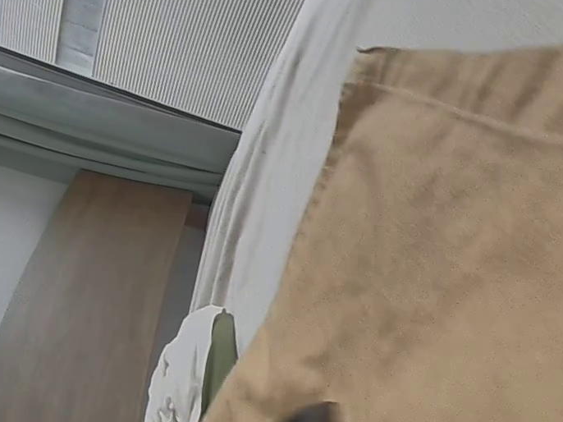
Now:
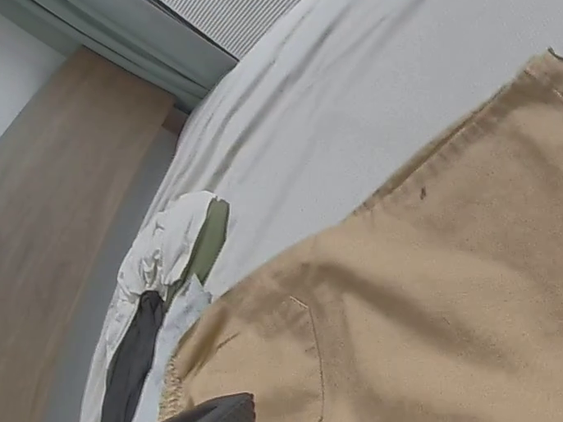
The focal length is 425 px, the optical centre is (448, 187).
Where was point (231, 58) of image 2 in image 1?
[235, 133]
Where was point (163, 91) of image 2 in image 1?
[177, 190]
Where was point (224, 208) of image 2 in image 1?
[229, 325]
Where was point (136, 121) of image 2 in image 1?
[156, 231]
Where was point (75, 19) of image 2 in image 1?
[64, 143]
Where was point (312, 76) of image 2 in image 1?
[289, 120]
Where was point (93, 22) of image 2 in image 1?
[83, 141]
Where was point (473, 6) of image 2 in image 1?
out of view
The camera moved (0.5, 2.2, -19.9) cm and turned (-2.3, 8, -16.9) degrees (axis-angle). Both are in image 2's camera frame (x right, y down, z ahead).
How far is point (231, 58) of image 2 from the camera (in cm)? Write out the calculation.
In image 1: (235, 133)
Lens distortion: too large to triangulate
Depth by eye ~ 129.0 cm
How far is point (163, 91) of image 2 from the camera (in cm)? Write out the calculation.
In image 1: (177, 190)
Lens distortion: too large to triangulate
Depth by eye ~ 129.4 cm
